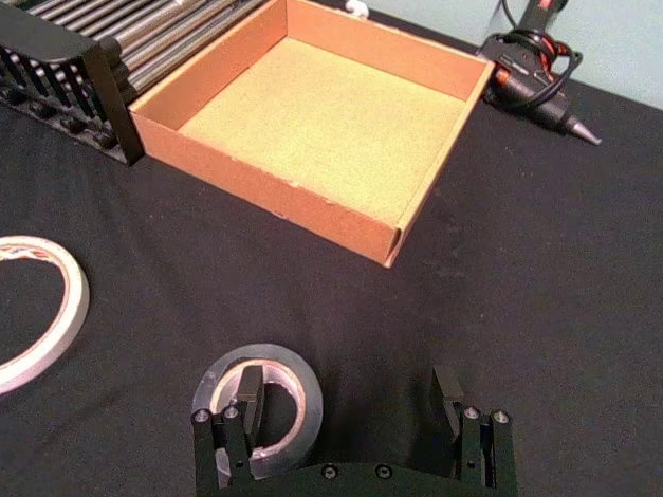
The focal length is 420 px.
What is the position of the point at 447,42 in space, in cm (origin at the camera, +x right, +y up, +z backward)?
(11.8, 21.0, -42.3)

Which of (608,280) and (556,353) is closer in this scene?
(556,353)

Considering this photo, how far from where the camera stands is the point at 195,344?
22.6 centimetres

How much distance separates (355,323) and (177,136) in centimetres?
16.5

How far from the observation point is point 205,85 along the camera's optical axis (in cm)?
32.9

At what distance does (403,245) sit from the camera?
10.71 inches

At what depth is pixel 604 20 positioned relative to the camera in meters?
0.367

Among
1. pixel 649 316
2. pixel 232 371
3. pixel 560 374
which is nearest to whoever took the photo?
pixel 232 371

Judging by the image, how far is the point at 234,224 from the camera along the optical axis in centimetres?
27.5

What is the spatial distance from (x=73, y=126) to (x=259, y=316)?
0.678ft

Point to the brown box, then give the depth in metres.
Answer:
[311, 121], 0.337 metres

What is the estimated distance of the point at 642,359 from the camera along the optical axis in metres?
0.235

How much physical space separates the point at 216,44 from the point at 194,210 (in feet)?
0.456

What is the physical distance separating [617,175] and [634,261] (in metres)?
0.085

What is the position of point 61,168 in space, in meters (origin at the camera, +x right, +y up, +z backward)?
(-0.192, 0.057, -0.295)

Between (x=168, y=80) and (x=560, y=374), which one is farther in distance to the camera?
(x=168, y=80)

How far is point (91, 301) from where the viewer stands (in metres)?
0.238

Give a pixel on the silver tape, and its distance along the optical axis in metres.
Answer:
[307,393], 0.203 metres

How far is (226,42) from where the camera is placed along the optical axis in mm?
331
